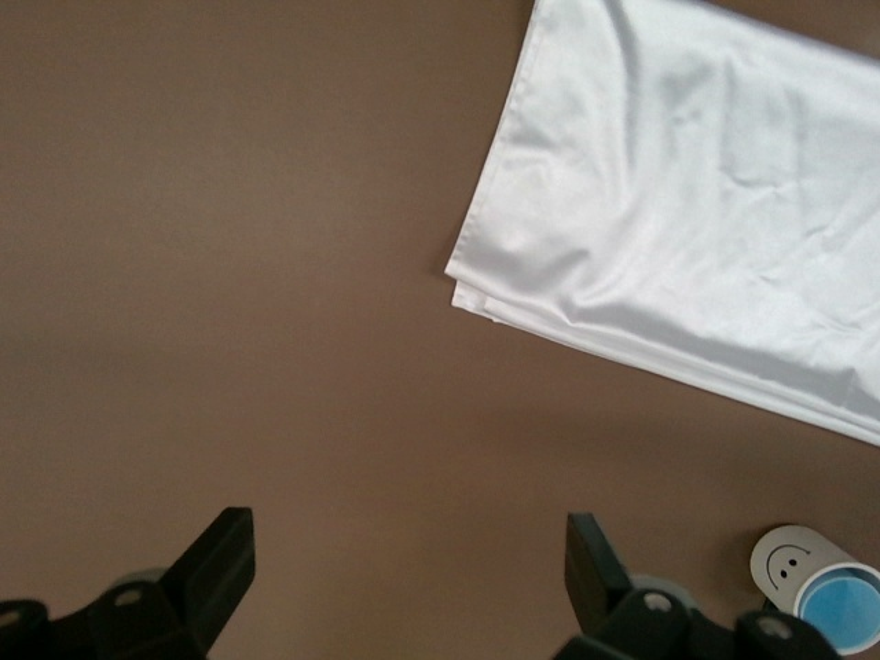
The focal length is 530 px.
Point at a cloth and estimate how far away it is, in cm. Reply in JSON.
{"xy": [686, 206], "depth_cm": 53.5}
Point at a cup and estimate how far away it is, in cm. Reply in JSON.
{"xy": [842, 609], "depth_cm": 50.1}
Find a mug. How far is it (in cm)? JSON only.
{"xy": [814, 578], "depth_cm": 49.5}
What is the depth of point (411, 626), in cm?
60.1
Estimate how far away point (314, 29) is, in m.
0.517
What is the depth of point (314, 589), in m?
0.597
